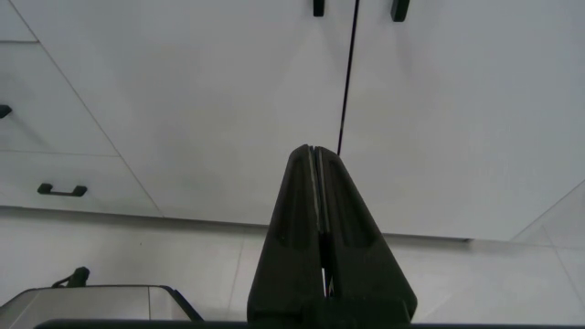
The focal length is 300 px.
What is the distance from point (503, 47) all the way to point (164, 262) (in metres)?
0.788

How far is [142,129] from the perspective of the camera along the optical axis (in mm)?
509

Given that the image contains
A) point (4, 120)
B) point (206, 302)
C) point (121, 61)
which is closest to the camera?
point (121, 61)

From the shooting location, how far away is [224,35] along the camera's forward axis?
362 millimetres

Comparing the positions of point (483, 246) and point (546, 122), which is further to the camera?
point (483, 246)

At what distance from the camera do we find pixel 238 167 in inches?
23.13

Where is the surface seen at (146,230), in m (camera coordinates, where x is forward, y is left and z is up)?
(0.785, 0.384, -0.175)

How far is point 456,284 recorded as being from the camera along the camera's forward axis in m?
0.688

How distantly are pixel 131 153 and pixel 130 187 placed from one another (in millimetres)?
144

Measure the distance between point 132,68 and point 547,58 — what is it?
0.542 meters

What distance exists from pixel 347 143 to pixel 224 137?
0.215 m

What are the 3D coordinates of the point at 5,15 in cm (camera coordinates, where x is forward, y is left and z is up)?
(35.5, 34.5, 18.1)

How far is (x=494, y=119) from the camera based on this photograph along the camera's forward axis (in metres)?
0.450

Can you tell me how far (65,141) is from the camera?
547 mm

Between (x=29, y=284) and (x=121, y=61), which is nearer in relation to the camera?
(x=121, y=61)

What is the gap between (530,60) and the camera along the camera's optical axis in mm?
368

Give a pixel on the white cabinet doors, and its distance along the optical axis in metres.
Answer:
(228,109), 0.462 metres

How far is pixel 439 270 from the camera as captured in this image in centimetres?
70.9
